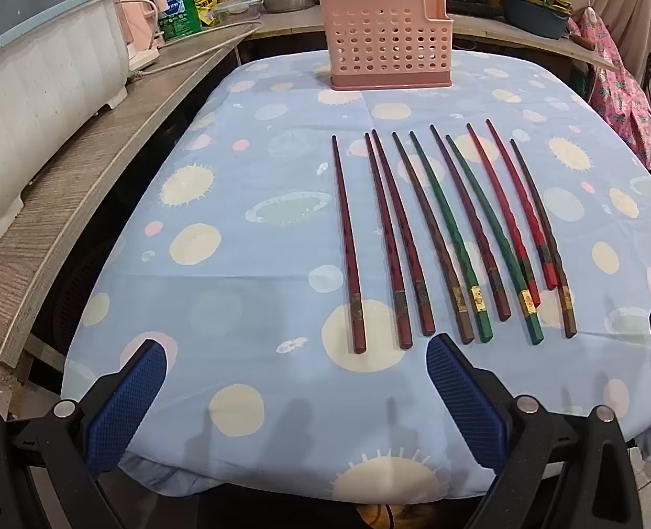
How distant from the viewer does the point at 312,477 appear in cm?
15.3

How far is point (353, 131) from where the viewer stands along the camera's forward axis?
1.124ft

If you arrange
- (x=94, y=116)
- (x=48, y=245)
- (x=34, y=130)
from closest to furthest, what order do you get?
(x=48, y=245) → (x=34, y=130) → (x=94, y=116)

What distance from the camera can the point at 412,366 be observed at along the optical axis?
186mm

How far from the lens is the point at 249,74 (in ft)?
1.644

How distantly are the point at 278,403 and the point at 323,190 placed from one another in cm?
18.6

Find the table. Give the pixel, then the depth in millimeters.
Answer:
[241, 281], 235 millimeters

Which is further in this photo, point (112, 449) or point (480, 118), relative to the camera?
point (480, 118)

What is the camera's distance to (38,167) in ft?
0.782

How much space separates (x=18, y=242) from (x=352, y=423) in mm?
320

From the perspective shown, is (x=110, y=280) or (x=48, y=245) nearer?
(x=48, y=245)

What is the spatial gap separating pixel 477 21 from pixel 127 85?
0.885m

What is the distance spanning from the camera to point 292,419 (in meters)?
0.173

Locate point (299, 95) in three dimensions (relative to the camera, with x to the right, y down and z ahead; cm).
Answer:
(-3.3, -24.0, 41.3)

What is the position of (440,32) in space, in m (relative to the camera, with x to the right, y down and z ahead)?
(0.170, -0.316, 0.342)

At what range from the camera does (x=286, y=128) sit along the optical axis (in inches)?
14.16

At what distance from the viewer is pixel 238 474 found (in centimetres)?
15.7

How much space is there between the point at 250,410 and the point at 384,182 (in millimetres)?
221

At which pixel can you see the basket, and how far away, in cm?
(388,42), 35.4 cm
